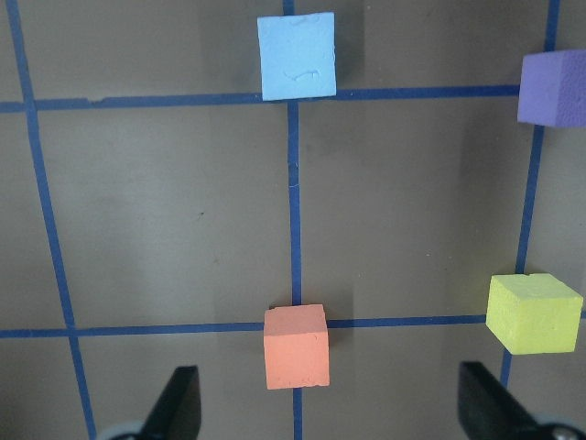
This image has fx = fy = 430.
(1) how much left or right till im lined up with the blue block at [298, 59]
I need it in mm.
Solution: 10 mm left
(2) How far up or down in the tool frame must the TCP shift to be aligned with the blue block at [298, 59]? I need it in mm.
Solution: 163 mm up
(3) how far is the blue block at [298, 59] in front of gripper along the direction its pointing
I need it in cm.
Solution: around 19.0 cm
